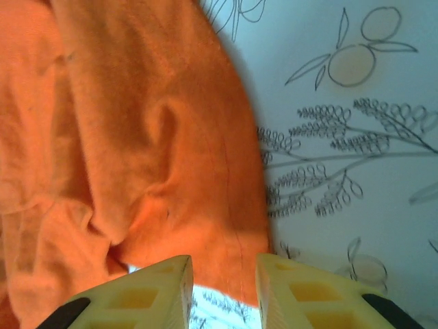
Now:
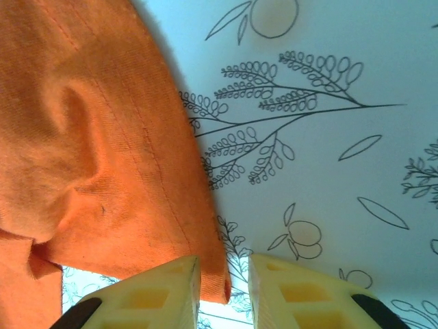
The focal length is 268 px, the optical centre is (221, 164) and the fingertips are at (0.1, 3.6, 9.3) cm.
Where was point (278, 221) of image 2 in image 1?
[342, 254]
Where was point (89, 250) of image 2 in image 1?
[151, 251]
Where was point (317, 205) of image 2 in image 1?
[384, 244]
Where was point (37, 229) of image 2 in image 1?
[117, 227]
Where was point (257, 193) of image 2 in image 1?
[322, 225]
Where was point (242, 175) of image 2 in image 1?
[309, 206]
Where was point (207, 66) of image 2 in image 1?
[284, 107]
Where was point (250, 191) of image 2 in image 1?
[315, 222]
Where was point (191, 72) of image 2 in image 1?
[269, 111]
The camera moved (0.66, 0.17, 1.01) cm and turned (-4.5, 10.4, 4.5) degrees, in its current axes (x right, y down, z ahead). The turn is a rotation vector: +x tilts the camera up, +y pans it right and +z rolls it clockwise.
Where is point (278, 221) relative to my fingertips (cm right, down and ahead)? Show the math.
Match in image 1: (342, 254)
Lens distortion: small
Without the rotation = (342, 254) rotated by (4.5, -10.4, -4.5) degrees = (291, 219)
Shift in x = 291 - 278 = 13 px
Pixels from centre = 291 - 221 = 70 px
Depth = (focal length * move right - pixels from centre * move ahead) / shift = (268 * 0.66 - 70 * 1.01) / 13 = (176.88 - 70.7) / 13 = 106.18 / 13 = 8.2 cm
Right of the camera = (x - centre x) * depth / focal length = (278 - 221) * 8.2 / 268 = 1.7 cm
Down from the camera = (y - centre y) * depth / focal length = (221 - 164) * 8.2 / 268 = 1.7 cm
Offset = (right, down, depth) - fingertips = (1.7, 1.7, 8.2) - (0.1, 3.6, 9.3) = (1.6, -1.9, -1.1) cm
Between the fingers? no
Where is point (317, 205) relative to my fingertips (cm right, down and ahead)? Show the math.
Match in image 1: (384, 244)
Lens distortion: small
Without the rotation = (384, 244) rotated by (4.5, -10.4, -4.5) degrees = (326, 206)
Shift in x = 326 - 317 = 9 px, too small to triangulate
Estimated depth: about 7.5 cm
Right of the camera = (x - centre x) * depth / focal length = (317 - 221) * 7.5 / 268 = 2.7 cm
Down from the camera = (y - centre y) * depth / focal length = (205 - 164) * 7.5 / 268 = 1.1 cm
Offset = (right, down, depth) - fingertips = (2.7, 1.1, 7.5) - (0.1, 3.6, 9.3) = (2.6, -2.5, -1.8) cm
Between the fingers? no
